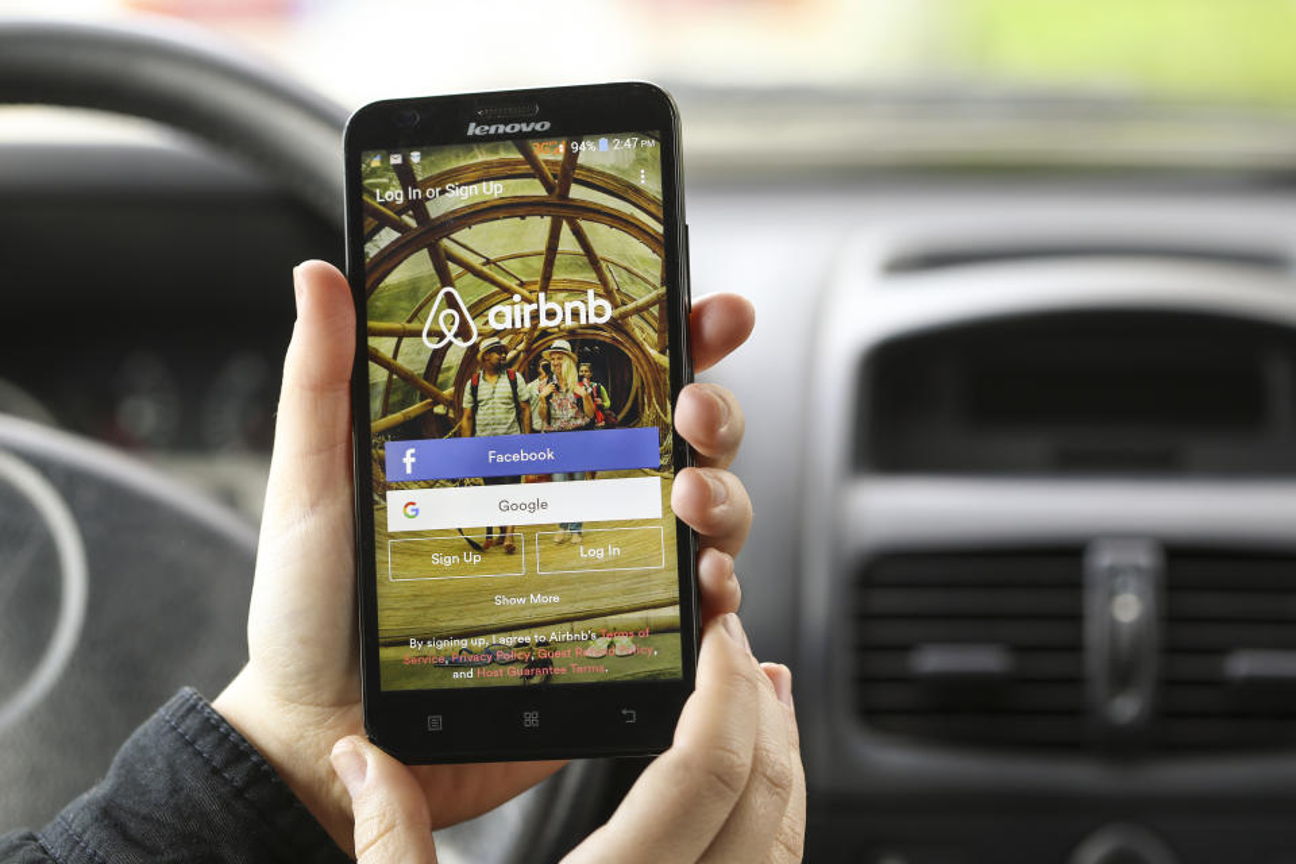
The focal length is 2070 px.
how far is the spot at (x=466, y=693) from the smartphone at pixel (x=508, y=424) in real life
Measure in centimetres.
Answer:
Approximately 6.3 cm.
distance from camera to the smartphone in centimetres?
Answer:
It's roughly 48.2 cm from the lens.
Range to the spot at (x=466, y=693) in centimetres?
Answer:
Close to 48.1 cm.
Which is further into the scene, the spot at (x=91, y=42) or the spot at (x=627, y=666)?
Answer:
the spot at (x=91, y=42)
